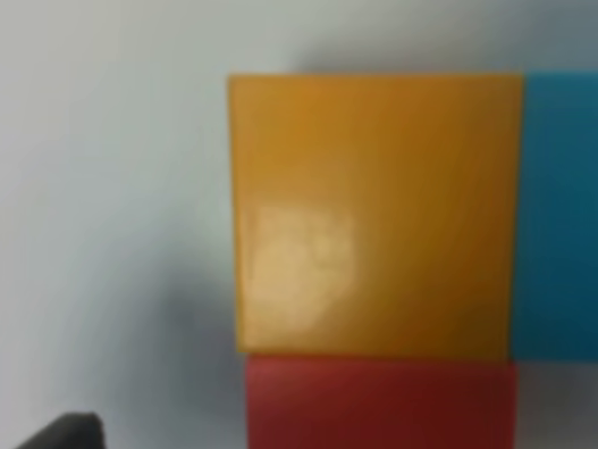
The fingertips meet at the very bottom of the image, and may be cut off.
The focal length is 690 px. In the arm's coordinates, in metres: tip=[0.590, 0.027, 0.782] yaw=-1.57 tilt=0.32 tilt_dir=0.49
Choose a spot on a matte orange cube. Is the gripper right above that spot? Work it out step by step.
Matte orange cube: pixel (372, 216)
Going straight down, the gripper lands at: (370, 377)
Offset right in the picture ≈ 0.004 m
Offset up in the picture ≈ 0.038 m
Picture right, in the arm's axes = (cos(yaw), sin(yaw)) = (cos(-1.57), sin(-1.57)) = (0.001, -1.000)
Picture up, in the arm's axes = (-sin(yaw), cos(yaw)) = (1.000, 0.001)
Move = offset right × picture right + offset up × picture up = 0.004 × (0.001, -1.000) + 0.038 × (1.000, 0.001) = (0.038, -0.004) m
Target = tip + move = (0.590, 0.027) + (0.038, -0.004) = (0.628, 0.023) m
Length of the move = √(0.038² + (-0.004)²) = 0.038 m
Lined up (within 0.02 m)? 0.038 ≥ 0.02, so no
